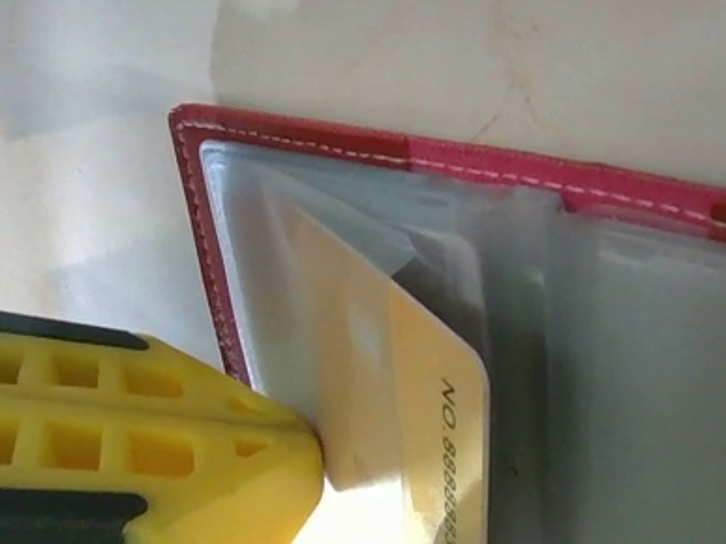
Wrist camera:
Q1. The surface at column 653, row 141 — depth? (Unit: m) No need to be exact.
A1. About 0.07 m from the camera.

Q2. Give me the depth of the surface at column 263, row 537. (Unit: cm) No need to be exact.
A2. Maybe 12 cm.

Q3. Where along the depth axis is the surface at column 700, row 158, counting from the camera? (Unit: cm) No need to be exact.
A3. Estimated at 7 cm.

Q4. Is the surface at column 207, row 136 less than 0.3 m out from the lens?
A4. yes

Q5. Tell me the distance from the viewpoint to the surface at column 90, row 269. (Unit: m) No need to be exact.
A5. The surface at column 90, row 269 sits about 0.22 m away.

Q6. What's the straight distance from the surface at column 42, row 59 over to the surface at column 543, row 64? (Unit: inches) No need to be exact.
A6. Close to 6 in.

